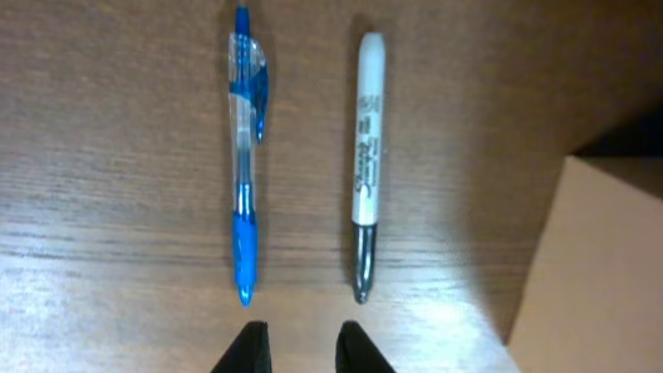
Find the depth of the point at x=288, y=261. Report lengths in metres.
Its depth is about 0.214 m.
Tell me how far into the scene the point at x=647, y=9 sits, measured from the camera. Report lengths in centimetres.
I'd estimate 18.7 cm.
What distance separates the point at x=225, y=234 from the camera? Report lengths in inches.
It's 8.0 in away.
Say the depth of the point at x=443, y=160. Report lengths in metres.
0.203 m or so.
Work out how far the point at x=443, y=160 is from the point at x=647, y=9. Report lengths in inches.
approx 4.2 in
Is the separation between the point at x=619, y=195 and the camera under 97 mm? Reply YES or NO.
NO
